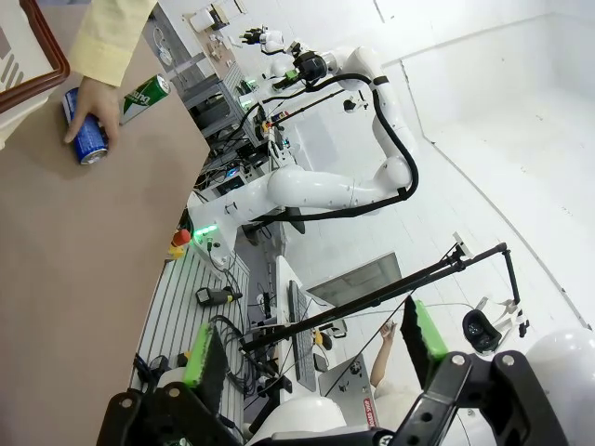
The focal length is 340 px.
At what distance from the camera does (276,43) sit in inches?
91.32

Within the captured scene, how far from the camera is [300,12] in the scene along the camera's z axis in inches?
134.12

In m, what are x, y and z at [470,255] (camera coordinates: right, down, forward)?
(0.390, 0.063, 0.696)

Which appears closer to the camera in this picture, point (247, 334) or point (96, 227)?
point (96, 227)

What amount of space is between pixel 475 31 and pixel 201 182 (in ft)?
12.11

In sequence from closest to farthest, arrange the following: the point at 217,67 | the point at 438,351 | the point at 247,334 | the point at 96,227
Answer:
the point at 438,351 → the point at 96,227 → the point at 247,334 → the point at 217,67

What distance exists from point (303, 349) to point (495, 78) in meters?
4.25

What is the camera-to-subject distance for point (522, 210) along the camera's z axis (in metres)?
2.50

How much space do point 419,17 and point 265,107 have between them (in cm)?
222.7

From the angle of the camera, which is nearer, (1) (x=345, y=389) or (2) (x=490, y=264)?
(1) (x=345, y=389)

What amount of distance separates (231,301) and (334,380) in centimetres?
51.7

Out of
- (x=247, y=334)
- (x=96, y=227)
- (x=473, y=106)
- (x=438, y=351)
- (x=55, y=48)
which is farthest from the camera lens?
(x=473, y=106)

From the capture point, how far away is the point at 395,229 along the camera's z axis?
324.8 cm

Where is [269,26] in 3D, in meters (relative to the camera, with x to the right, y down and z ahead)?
(-0.350, -2.400, 3.520)

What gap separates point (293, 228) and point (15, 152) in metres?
3.85

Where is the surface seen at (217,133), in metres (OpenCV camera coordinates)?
(-0.694, -0.807, 2.745)

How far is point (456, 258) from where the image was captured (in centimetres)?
69.3

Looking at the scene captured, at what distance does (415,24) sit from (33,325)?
4.34 meters

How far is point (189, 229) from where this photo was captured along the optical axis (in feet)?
3.22

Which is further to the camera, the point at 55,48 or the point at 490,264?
the point at 490,264

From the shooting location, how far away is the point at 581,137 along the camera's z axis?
102.38 inches

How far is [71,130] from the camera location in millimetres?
446

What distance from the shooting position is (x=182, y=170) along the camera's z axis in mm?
859
